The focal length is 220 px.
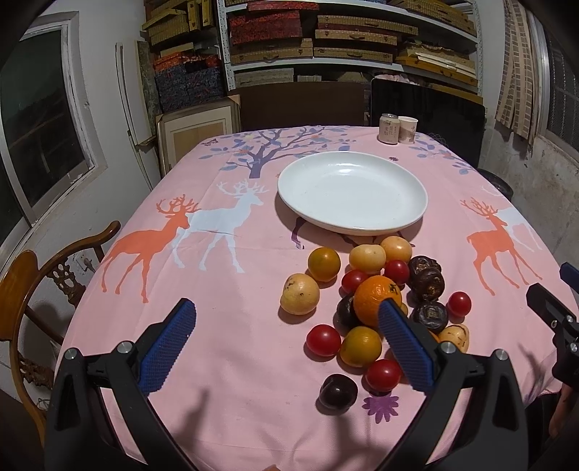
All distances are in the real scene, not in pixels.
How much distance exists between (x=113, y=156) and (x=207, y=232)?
129.5cm

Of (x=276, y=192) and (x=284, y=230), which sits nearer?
(x=284, y=230)

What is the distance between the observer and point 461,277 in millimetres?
228

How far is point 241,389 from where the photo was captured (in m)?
0.16

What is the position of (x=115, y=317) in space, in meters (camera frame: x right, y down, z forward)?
(-0.216, 0.100, 0.206)

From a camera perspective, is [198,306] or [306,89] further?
[306,89]

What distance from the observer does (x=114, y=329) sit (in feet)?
0.64

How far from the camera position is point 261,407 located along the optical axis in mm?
149

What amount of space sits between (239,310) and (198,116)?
1491 mm

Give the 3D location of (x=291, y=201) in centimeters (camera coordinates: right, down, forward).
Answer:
(0.7, -5.8, 34.4)

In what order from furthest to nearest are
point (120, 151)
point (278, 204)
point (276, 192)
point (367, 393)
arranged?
point (120, 151) > point (276, 192) > point (278, 204) > point (367, 393)

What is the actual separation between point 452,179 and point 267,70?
4.362 ft

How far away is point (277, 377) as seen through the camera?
0.17 m

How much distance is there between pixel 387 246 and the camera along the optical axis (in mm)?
253

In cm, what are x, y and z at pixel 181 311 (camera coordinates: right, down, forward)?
(-4.9, 3.4, 9.2)

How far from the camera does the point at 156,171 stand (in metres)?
1.48

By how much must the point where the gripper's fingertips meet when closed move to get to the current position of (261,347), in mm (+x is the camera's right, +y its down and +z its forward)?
(-24, 70, 64)

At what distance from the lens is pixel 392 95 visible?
108.0 centimetres

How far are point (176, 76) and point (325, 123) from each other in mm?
1173

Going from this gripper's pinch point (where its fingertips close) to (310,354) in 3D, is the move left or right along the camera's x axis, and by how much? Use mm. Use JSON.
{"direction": "right", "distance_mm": 23}

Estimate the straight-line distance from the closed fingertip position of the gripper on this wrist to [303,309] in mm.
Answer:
83

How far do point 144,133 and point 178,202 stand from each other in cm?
139.4

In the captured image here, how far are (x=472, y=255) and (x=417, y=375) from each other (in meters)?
0.30

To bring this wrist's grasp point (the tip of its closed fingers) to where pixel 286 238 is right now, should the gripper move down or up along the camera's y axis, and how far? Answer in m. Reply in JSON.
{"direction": "up", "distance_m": 0.034}

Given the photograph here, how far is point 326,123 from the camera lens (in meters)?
1.33

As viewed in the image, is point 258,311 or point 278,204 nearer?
point 258,311

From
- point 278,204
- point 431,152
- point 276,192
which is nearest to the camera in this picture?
point 278,204
